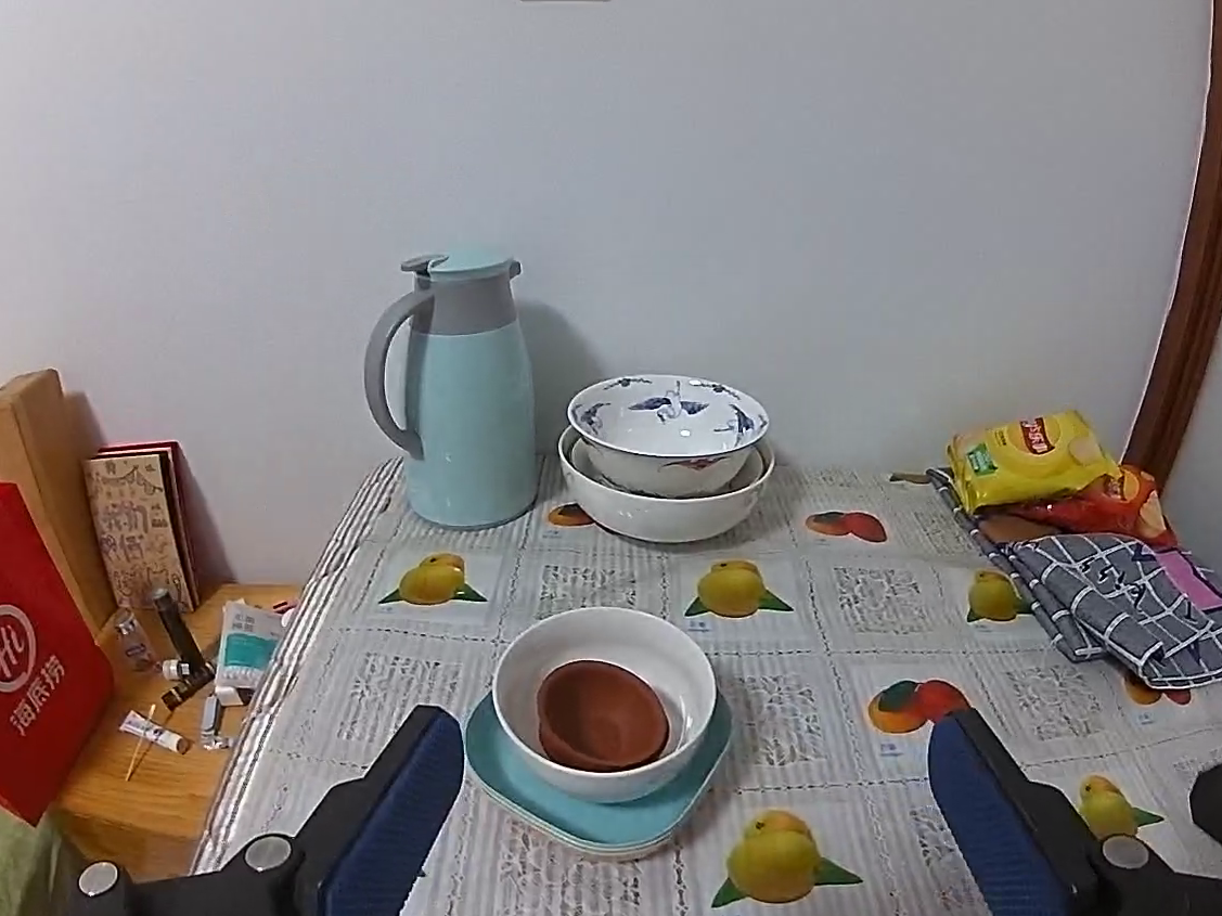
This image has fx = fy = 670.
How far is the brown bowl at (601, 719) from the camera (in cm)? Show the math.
Physical size: about 6.9 cm
Edges: (538, 716), (666, 716)
Apparent size = 666 - 538 = 128 px
Distance from the camera = focal length * physical size / apparent size = 670 * 6.9 / 128 = 36.1 cm
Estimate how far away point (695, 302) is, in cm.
63.6
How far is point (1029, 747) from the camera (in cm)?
42.2
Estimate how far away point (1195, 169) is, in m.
0.577
